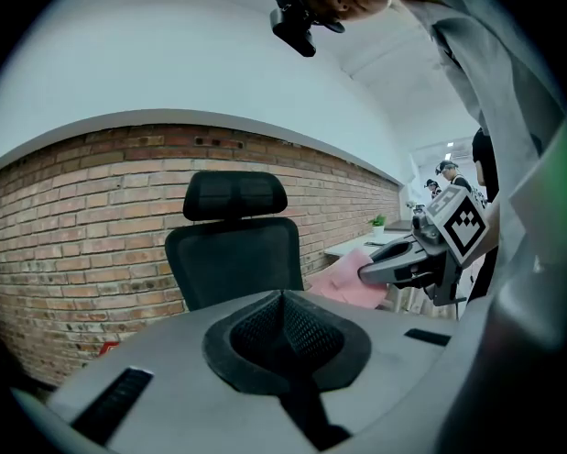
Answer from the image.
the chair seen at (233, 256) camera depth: 50.4 centimetres
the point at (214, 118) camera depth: 44.7 centimetres
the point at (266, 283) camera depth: 56.0 centimetres
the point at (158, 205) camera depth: 43.7 centimetres
